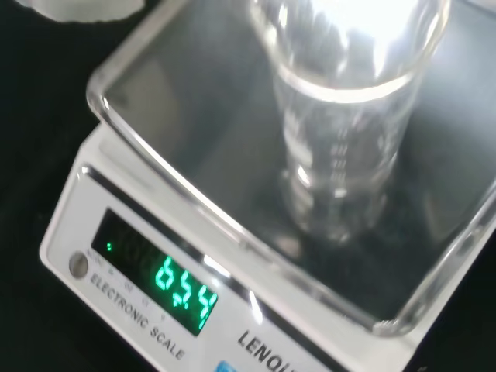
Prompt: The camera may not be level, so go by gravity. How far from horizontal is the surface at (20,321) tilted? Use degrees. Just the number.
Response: 0

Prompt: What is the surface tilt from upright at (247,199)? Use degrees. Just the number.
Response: 86

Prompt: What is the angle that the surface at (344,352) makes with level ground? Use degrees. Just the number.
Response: 22

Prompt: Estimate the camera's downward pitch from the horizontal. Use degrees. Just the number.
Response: 69

